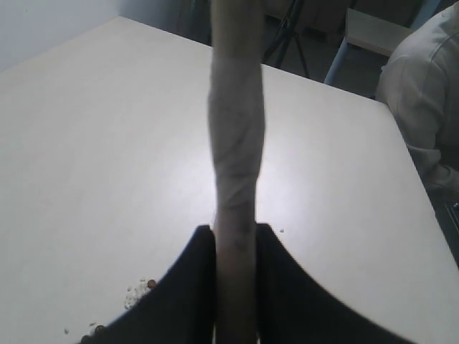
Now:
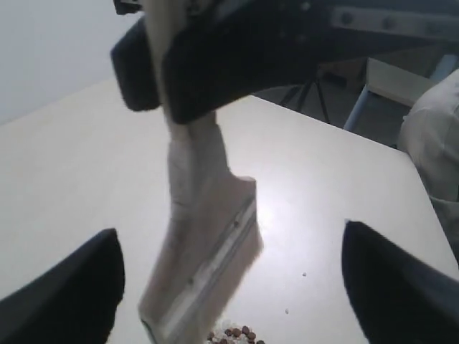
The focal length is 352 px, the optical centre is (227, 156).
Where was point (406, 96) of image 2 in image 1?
[385, 46]
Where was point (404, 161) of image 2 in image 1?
[382, 112]
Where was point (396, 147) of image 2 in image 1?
[374, 98]
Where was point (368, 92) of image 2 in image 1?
[348, 44]
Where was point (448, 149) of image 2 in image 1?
[426, 97]
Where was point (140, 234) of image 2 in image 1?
[110, 203]
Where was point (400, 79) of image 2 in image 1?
[379, 28]
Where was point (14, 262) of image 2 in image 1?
out of view
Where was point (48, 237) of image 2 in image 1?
[9, 212]
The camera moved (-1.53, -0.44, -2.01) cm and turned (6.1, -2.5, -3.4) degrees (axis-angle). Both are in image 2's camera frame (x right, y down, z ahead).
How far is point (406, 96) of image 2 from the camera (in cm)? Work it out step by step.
Match in image 1: (385, 46)
Lens distortion: small
With the camera's turn undone = (385, 46) rotated by (-6.1, 2.5, 3.4) degrees = (405, 94)
Disparity in y = 94 - 96 = -2 px, too small to triangulate
Depth ≈ 146.3 cm
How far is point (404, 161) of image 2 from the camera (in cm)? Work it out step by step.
Match in image 1: (382, 112)
Lens distortion: small
With the camera's turn undone = (382, 112) rotated by (-6.1, 2.5, 3.4) degrees = (401, 159)
Disparity in x = 401 - 404 = -3 px, too small to triangulate
Depth ≈ 81.3 cm
